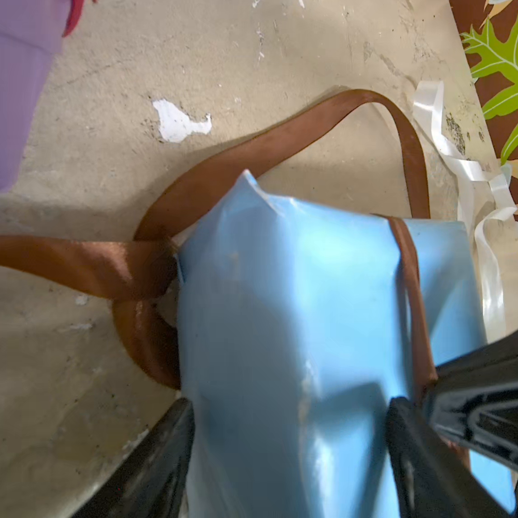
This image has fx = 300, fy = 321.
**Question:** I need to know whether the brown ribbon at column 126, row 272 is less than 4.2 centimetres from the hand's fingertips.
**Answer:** no

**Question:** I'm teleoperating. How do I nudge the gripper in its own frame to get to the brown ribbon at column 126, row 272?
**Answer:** 6.7 centimetres to the left; 2.4 centimetres up; 4.1 centimetres forward

